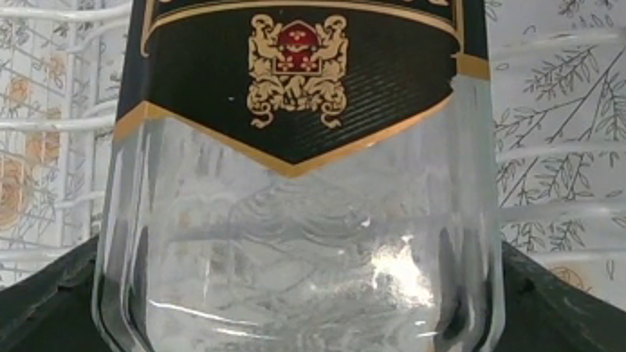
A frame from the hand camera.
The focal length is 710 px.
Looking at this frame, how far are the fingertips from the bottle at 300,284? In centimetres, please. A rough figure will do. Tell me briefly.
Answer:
Distance from the fingertips to the bottle at 300,284: 4 centimeters.
